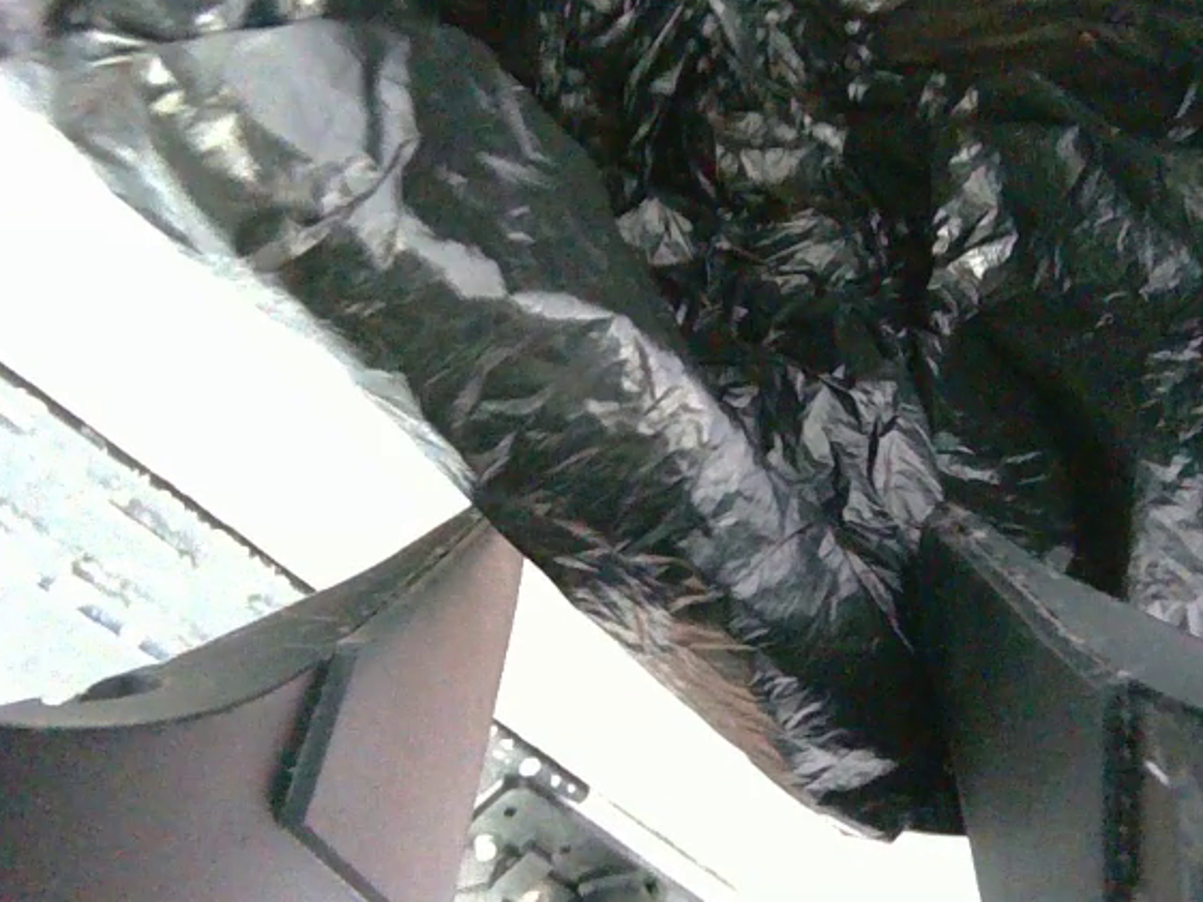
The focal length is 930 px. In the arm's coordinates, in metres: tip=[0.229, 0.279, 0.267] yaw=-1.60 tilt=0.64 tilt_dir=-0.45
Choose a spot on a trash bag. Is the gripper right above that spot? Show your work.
Trash bag: pixel (1066, 204)
Where the gripper would land: (711, 511)
Gap right in the picture ~ 0.080 m
Gap up in the picture ~ 0.045 m
Picture right, in the arm's axes = (cos(yaw), sin(yaw)) = (cos(-1.60), sin(-1.60)) = (-0.029, -1.000)
Picture up, in the arm's axes = (-sin(yaw), cos(yaw)) = (1.000, -0.029)
Move = gap right * picture right + gap up * picture up = 0.080 * (-0.029, -1.000) + 0.045 * (1.000, -0.029) = (0.043, -0.081) m
New position = tip + move = (0.229, 0.279) + (0.043, -0.081) = (0.272, 0.198) m
Length of the move = sqrt(0.043**2 + (-0.081)**2) = 0.092 m
Lined up (within 0.02 m)? 0.092 >= 0.02, so no
